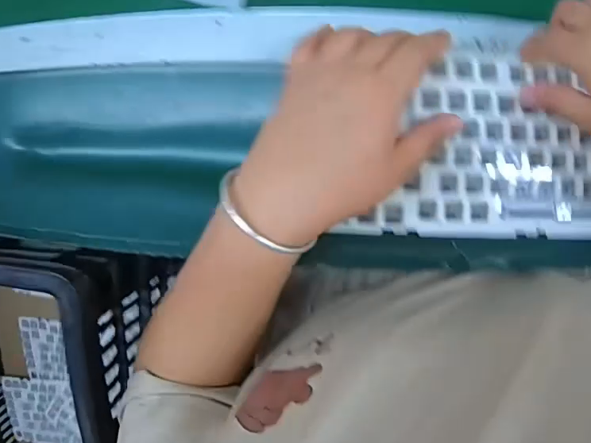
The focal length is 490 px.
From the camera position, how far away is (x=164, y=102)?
344mm

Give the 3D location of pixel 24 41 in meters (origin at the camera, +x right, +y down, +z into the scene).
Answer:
(-0.239, -0.152, 0.357)

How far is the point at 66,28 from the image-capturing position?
1.151 ft

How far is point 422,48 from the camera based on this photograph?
0.27 m

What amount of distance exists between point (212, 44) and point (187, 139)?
72mm

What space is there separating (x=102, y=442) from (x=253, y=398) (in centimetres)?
16.6

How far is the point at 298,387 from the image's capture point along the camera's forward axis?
258 millimetres

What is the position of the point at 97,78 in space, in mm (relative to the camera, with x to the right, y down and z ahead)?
(-157, -110, 351)

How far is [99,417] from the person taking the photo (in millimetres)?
340

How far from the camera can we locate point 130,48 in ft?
1.13

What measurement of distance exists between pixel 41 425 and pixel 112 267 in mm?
545

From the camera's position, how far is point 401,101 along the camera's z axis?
0.830ft

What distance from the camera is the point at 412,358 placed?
24.3cm

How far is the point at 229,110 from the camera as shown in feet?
1.11

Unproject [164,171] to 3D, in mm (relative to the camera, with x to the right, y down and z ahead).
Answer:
(-98, -36, 355)

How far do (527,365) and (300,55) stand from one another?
0.708 ft
